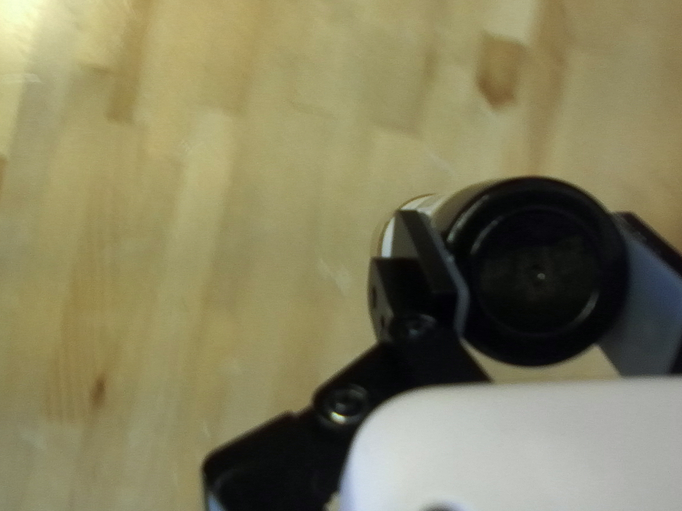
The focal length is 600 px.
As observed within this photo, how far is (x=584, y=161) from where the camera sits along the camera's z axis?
40.5 centimetres

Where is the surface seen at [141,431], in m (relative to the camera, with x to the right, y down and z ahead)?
(-0.126, 0.112, 0.374)

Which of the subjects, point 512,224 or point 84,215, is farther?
point 84,215

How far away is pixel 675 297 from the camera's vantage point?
0.135 metres

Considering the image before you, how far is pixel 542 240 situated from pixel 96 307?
304 mm

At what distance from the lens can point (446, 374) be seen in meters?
0.112

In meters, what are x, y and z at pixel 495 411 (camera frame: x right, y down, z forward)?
(0.022, 0.023, 0.092)

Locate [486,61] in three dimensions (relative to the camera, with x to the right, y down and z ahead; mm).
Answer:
(92, -124, 396)

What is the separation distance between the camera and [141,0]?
0.368 meters

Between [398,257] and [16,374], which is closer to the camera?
[398,257]

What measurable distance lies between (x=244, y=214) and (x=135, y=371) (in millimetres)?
121

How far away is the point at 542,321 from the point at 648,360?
0.91 inches

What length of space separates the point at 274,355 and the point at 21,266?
0.557 feet

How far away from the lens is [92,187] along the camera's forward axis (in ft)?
1.203

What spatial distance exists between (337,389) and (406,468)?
34mm

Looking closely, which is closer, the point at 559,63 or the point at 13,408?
the point at 13,408

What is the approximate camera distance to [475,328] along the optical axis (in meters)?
0.144

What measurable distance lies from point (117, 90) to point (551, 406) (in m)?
0.348

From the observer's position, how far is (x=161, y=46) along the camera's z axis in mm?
370

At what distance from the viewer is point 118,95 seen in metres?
0.367

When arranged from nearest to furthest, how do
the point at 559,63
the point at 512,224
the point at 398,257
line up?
the point at 512,224, the point at 398,257, the point at 559,63

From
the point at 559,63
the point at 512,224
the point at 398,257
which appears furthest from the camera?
the point at 559,63

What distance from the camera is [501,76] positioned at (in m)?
0.397
